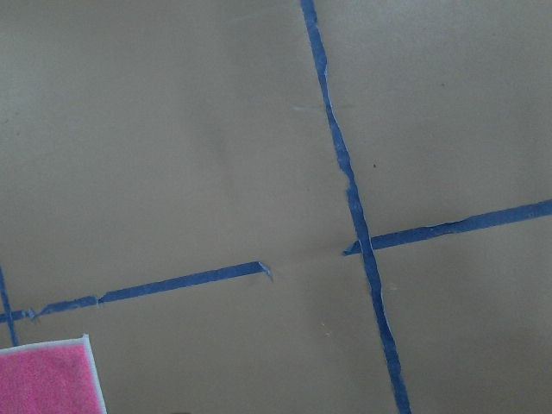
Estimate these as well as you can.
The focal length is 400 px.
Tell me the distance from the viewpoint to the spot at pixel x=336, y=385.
Somewhere near 325 mm.
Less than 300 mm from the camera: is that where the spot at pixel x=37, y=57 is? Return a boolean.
false
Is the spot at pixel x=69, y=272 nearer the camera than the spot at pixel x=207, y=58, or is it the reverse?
The spot at pixel x=207, y=58, it seems.
